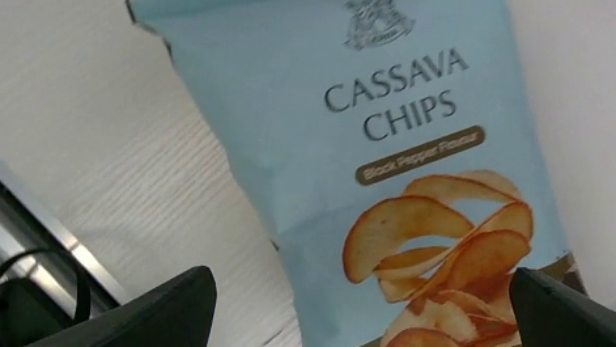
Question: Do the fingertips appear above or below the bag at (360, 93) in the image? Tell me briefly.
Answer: The fingertips appear below the bag at (360, 93) in the image.

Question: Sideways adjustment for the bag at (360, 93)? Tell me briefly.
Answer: 4 mm to the left or so.

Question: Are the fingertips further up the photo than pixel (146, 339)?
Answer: Yes.

